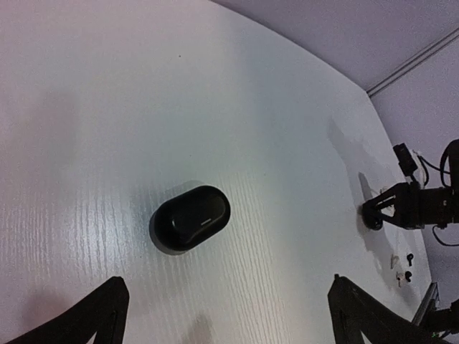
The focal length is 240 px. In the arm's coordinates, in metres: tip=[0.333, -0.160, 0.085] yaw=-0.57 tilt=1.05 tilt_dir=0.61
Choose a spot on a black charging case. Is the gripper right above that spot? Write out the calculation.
Black charging case: pixel (195, 215)
Spot straight below the gripper: (160, 289)
Gap right in the image ≈ 0.015 m
Gap up in the image ≈ 0.056 m
Image right, in the arm's axes = (cos(yaw), sin(yaw)) = (cos(-0.57), sin(-0.57)) = (0.842, -0.540)
Image up, in the arm's axes = (-sin(yaw), cos(yaw)) = (0.540, 0.842)
Move = gap right × image right + gap up × image up = 0.015 × (0.842, -0.540) + 0.056 × (0.540, 0.842) = (0.043, 0.039) m
Target = tip + move = (0.333, -0.160) + (0.043, 0.039) = (0.376, -0.121) m
Length of the move = √(0.043² + 0.039²) = 0.058 m
Lined up (within 0.02 m)? 0.058 ≥ 0.02, so no
